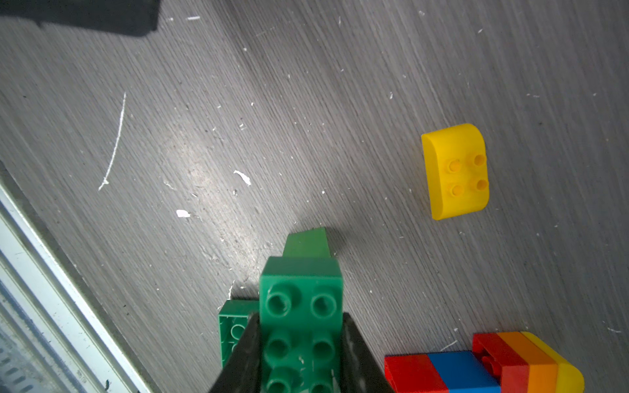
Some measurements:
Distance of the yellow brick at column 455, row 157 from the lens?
That's 148 mm.
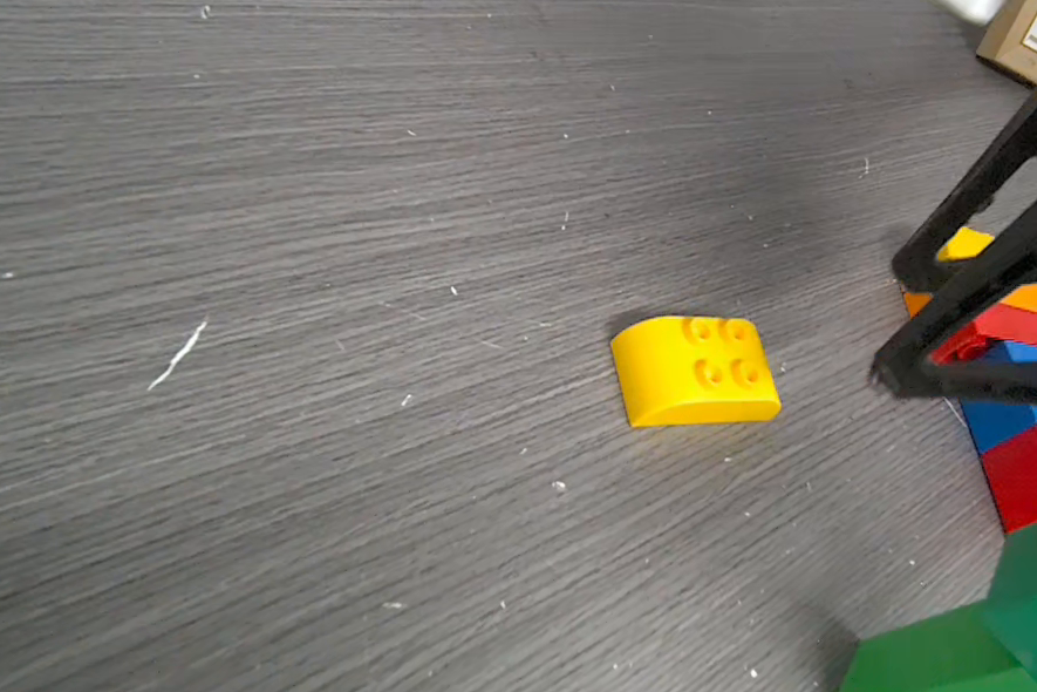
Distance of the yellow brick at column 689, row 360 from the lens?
That's 272 mm.
